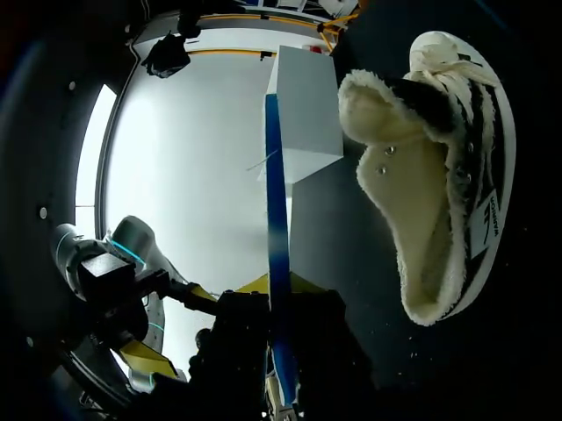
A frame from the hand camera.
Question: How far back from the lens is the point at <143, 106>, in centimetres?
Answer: ~123.9 cm.

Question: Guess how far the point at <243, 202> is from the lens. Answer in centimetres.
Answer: ~142.8 cm.

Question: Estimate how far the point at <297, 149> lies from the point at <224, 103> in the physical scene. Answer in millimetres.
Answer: ~1461 mm.

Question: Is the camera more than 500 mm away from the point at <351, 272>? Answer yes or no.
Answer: No.

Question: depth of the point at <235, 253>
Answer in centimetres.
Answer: ~140.9 cm.

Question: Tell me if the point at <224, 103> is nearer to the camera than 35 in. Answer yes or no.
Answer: No.

